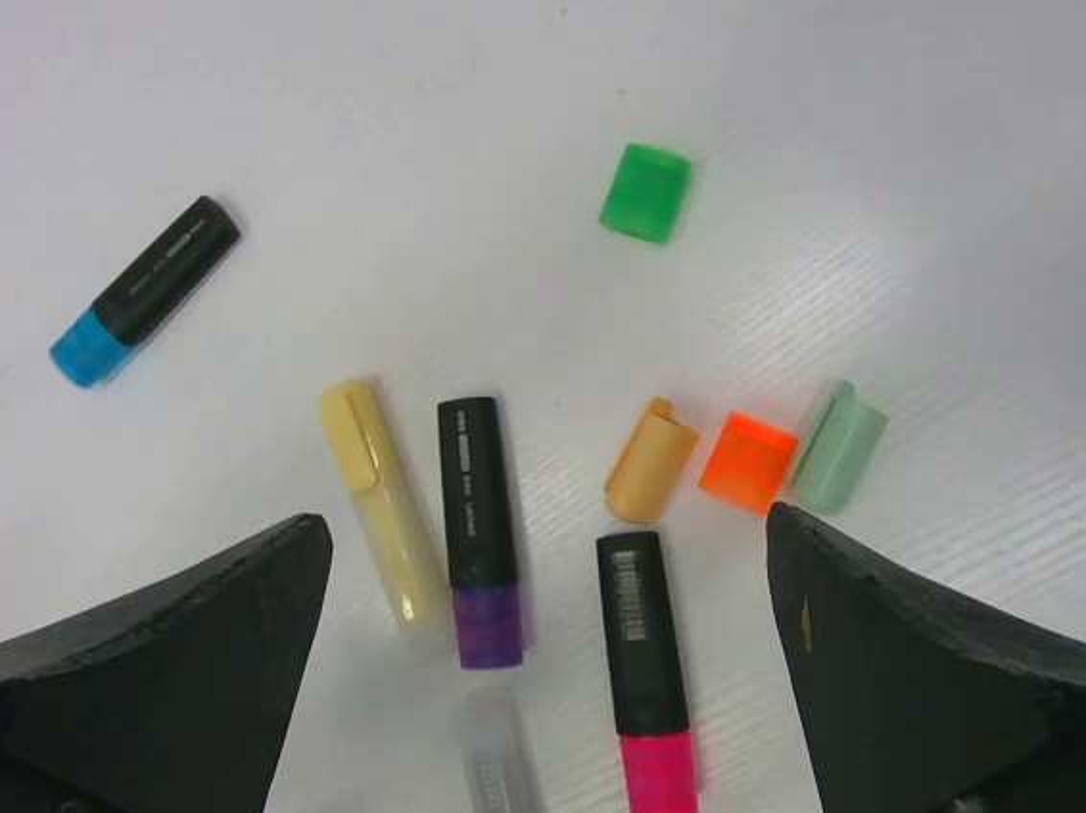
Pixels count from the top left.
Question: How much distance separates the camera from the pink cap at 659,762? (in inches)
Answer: About 10.7 inches.

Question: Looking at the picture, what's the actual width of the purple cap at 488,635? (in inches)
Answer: About 1.0 inches.

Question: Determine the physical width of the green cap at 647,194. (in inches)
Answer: About 1.0 inches.

